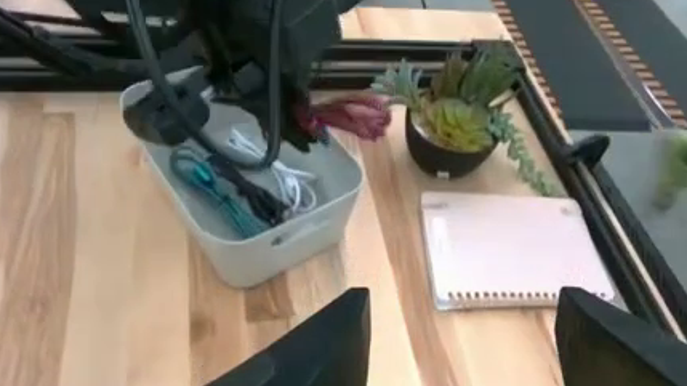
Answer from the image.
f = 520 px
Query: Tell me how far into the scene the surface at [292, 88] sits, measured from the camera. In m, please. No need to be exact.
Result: 0.37 meters
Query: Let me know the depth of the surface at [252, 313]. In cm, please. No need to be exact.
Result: 45 centimeters
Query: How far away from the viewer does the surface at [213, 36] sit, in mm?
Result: 341 millimeters
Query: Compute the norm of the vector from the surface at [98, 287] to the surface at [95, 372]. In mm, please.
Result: 75 millimeters
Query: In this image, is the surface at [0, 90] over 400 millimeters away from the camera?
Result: Yes
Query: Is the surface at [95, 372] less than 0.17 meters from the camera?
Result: No
